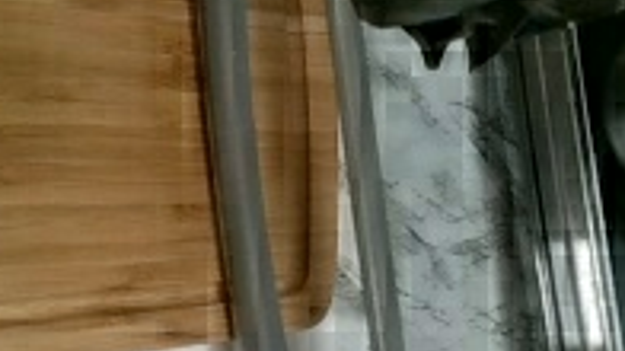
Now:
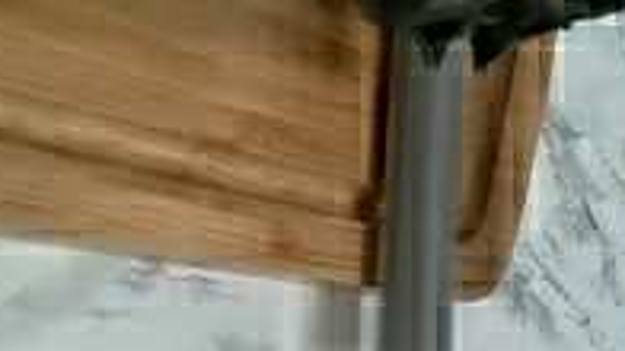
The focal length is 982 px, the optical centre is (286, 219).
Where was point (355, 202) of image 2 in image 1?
[217, 291]
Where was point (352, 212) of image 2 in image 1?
[217, 297]
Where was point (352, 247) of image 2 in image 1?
[220, 319]
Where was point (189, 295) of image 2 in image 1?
out of view
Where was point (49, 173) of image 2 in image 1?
[27, 336]
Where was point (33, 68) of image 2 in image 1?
[5, 284]
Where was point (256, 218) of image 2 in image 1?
[152, 322]
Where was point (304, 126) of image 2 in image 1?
[171, 259]
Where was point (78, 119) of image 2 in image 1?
[35, 302]
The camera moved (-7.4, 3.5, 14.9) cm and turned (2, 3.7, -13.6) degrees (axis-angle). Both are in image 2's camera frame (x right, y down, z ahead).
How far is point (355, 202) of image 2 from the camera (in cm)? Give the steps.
In image 1: (217, 291)
Lens distortion: small
Without the rotation = (217, 291) rotated by (-2, -3.7, 13.6) degrees = (134, 300)
Parallax in x = 134 - 355 = -221 px
Pixels from centre = 134 - 286 = -152 px
Depth = (focal length * move right - pixels from centre * move ahead) / parallax = (982 * (-7.4) - (-152) * 14.9) / (-221) = (-7266.8 - (-2264.8)) / (-221) = -5002 / (-221) = 22.6 cm
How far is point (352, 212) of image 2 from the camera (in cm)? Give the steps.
In image 1: (217, 297)
Lens distortion: small
Without the rotation = (217, 297) rotated by (-2, -3.7, 13.6) degrees = (132, 306)
Parallax in x = 132 - 352 = -220 px
Pixels from centre = 132 - 286 = -154 px
Depth = (focal length * move right - pixels from centre * move ahead) / parallax = (982 * (-7.4) - (-154) * 14.9) / (-220) = (-7266.8 - (-2294.6)) / (-220) = -4972.2 / (-220) = 22.6 cm
